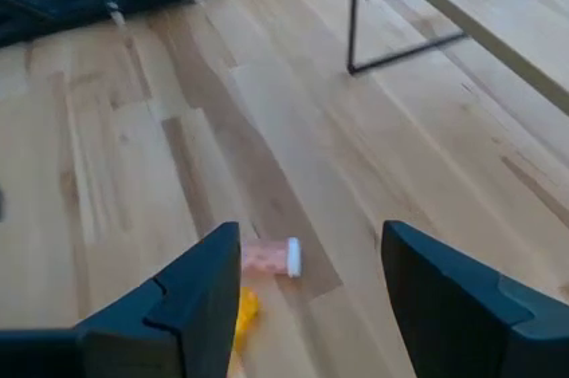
Question: After a 13 cm push forward along its pointing axis, is the end effector still shy of the pink bottle near <271, 256>?
Answer: Yes.

Question: Up or down, and how much, to bring the fingers in line with the pink bottle near <271, 256> in the wrist camera picture? Tell me briefly.
Answer: A correction of 12.3 cm down.

Question: In image terms, is the pink bottle near <271, 256> left of the end effector?
Answer: Yes.

